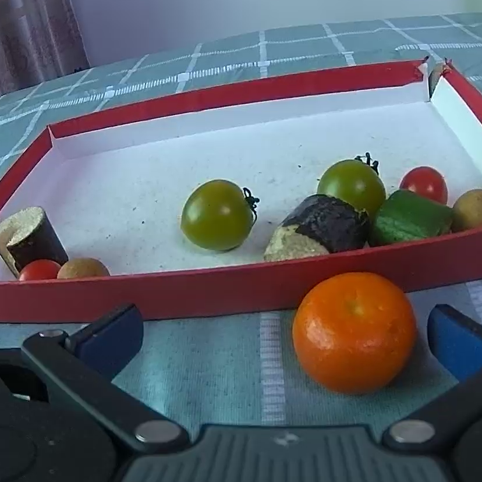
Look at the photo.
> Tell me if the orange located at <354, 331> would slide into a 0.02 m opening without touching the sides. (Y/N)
N
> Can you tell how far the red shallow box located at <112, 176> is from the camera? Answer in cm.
30 cm
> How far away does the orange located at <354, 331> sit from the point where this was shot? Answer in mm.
135 mm
